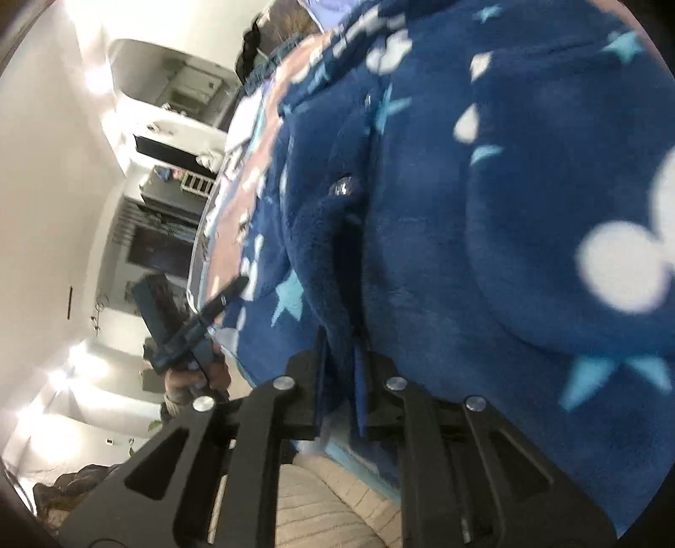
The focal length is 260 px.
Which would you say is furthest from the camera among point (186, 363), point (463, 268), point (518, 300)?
point (186, 363)

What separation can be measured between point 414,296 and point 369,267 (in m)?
0.031

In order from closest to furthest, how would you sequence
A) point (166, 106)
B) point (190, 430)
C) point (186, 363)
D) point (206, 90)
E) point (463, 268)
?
point (190, 430) → point (463, 268) → point (186, 363) → point (166, 106) → point (206, 90)

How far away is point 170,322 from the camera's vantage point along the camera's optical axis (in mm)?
253

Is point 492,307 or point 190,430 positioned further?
point 492,307

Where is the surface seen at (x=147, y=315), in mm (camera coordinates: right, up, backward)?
(-222, -56, -241)

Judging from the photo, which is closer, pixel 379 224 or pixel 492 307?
pixel 492 307

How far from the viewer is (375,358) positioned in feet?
0.310

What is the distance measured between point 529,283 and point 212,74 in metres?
4.591

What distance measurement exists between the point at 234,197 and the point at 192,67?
158.51 inches

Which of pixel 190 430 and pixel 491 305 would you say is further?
pixel 491 305

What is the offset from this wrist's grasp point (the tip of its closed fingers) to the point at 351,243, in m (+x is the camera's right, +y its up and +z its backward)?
(0.006, 0.050, -0.009)

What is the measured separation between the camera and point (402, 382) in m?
0.078

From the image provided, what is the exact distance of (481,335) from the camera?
3.46 inches

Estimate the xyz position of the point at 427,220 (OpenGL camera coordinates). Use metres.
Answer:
(0.042, 0.023, -0.117)

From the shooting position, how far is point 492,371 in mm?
80

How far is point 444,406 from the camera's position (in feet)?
0.227

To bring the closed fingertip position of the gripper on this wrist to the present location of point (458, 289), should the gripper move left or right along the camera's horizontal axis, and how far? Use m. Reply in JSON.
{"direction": "right", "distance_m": 0.050}

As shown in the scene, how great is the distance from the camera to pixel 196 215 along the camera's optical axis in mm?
4149

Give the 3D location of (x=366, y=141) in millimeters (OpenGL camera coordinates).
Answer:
(19, 82, -155)

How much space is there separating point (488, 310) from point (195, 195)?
16.171ft

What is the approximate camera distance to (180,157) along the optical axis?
326.6 centimetres

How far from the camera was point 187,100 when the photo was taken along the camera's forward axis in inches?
117.75

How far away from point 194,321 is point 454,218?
0.271 m

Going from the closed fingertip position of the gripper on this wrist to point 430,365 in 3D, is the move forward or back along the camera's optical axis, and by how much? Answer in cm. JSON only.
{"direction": "back", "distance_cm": 2.7}

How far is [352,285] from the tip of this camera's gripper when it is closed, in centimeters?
2.9
